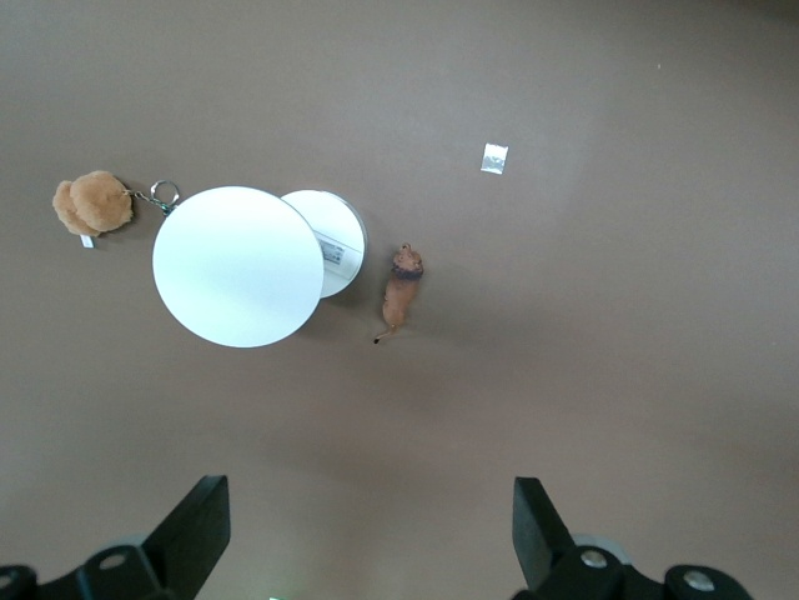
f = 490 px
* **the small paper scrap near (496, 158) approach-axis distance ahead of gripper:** 38.3 centimeters
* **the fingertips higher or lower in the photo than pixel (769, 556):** higher
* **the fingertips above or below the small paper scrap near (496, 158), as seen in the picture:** below
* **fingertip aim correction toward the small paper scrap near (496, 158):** right 11.1 centimeters / up 19.0 centimeters
